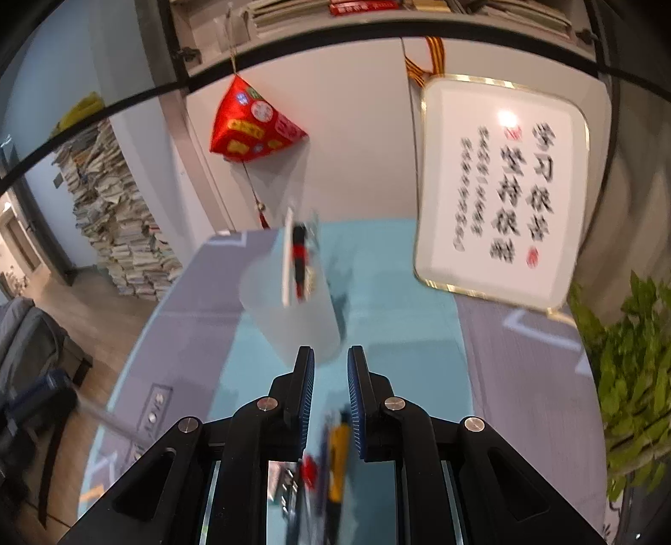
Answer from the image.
(1) is pixel column 148, row 361 further away than 10cm from cam
Yes or no?
Solution: yes
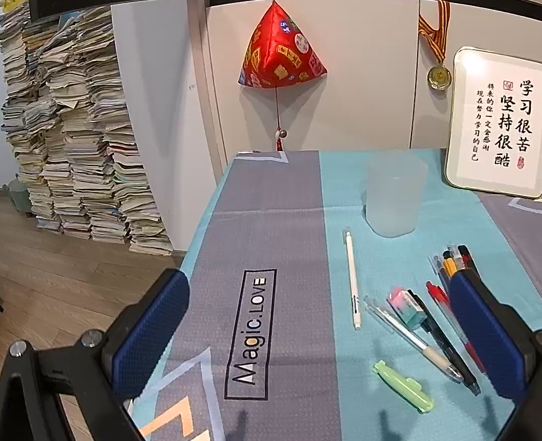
(2) is pixel column 296, row 345 further away than 10cm from cam
Yes or no?
Solution: yes
